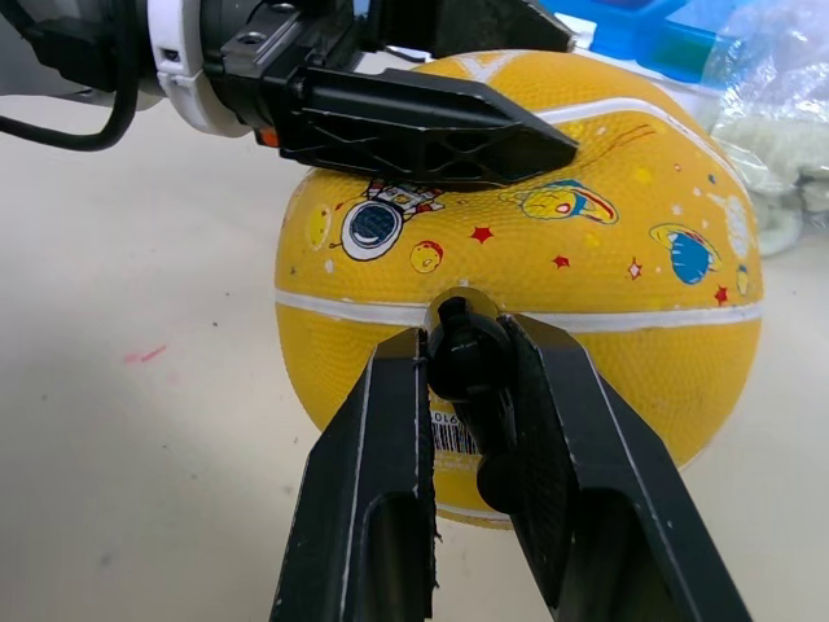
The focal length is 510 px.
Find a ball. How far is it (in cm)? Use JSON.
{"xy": [622, 297], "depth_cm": 11.9}
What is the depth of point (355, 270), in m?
0.14
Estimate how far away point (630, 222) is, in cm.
12.5
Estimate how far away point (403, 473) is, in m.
0.06
